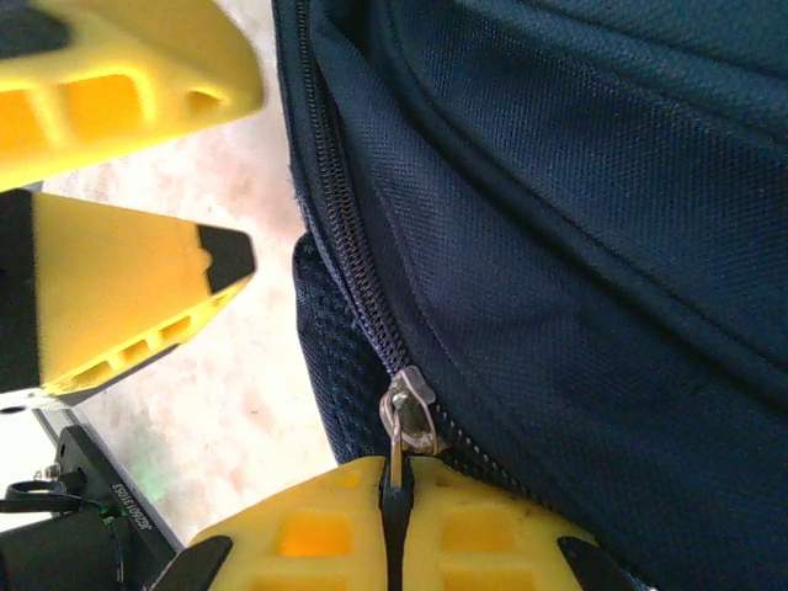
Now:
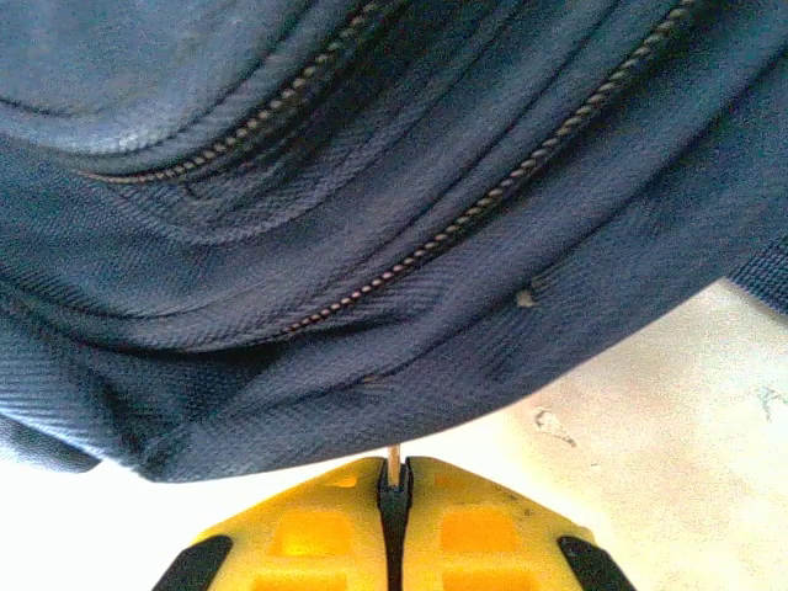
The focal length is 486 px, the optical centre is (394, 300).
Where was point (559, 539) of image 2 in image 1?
on the gripper
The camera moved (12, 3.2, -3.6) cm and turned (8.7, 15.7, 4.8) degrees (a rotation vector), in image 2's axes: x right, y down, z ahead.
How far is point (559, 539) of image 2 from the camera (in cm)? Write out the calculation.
In image 1: it moves with the camera, so can't triangulate
Depth: about 6.2 cm
